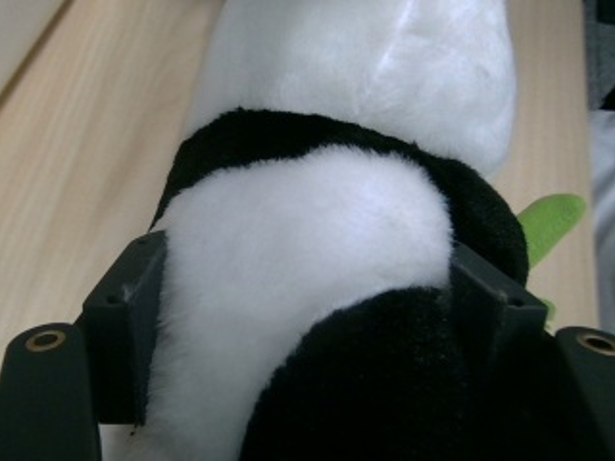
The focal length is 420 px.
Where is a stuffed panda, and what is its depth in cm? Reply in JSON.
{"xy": [327, 196], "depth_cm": 8.5}
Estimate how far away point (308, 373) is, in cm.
7.3
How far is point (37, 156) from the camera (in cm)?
23.5
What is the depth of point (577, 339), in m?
0.067
